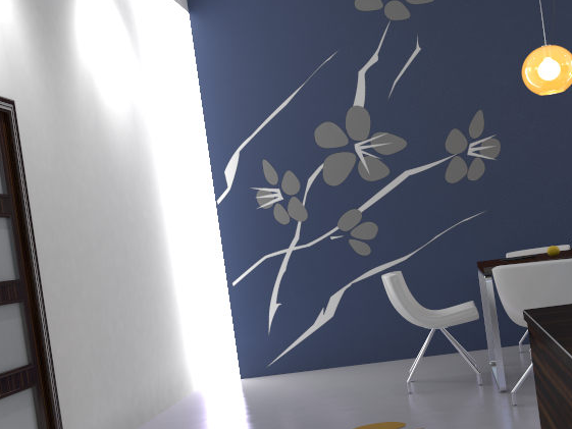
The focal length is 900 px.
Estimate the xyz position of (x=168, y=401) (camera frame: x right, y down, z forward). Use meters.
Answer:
(-0.88, 1.42, 6.83)

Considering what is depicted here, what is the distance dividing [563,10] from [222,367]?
426cm

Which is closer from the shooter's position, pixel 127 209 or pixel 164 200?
pixel 127 209

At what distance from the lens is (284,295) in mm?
7801

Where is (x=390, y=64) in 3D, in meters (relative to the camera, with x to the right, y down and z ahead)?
(0.88, -1.26, 7.69)

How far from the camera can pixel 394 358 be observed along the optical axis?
7628 mm

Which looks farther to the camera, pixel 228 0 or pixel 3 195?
pixel 228 0

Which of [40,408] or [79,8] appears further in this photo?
[79,8]

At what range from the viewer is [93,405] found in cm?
546

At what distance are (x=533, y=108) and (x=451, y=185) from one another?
93 centimetres

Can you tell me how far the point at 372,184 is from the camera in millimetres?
7691

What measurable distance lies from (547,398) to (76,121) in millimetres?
4778

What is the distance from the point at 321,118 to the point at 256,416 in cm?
289

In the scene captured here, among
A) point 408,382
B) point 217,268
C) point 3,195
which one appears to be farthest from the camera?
point 217,268

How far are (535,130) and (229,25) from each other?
275 centimetres

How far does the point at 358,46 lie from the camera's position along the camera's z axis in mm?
7734

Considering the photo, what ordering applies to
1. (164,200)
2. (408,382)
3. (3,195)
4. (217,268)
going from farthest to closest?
(217,268), (164,200), (408,382), (3,195)

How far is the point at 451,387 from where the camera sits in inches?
232

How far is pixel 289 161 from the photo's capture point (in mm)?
7819

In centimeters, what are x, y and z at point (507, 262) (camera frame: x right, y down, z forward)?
(144, 31, 579)

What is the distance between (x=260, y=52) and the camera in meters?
7.88

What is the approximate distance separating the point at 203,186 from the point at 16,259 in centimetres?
350

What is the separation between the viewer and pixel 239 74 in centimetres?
791
